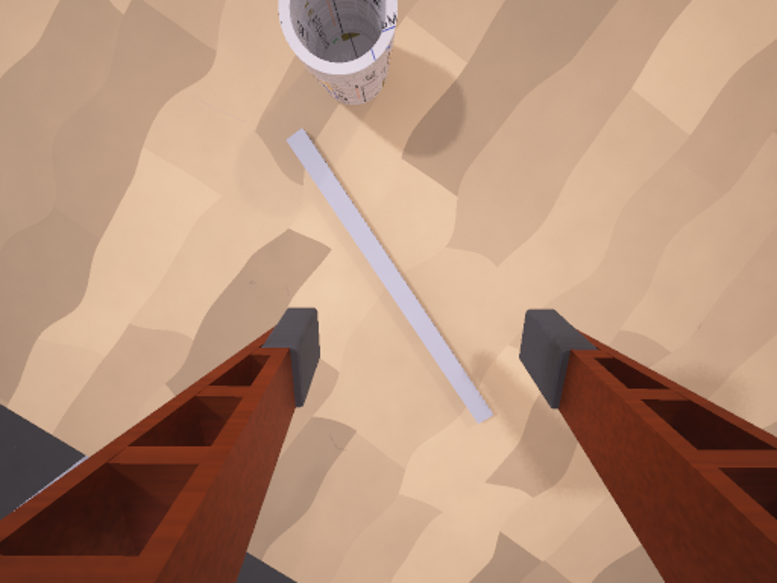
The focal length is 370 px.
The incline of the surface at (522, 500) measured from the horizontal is 0°.
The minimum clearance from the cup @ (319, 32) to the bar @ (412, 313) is 2.3 centimeters.
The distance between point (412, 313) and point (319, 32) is 15.6 centimeters.
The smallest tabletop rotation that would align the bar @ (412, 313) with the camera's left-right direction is 56°.
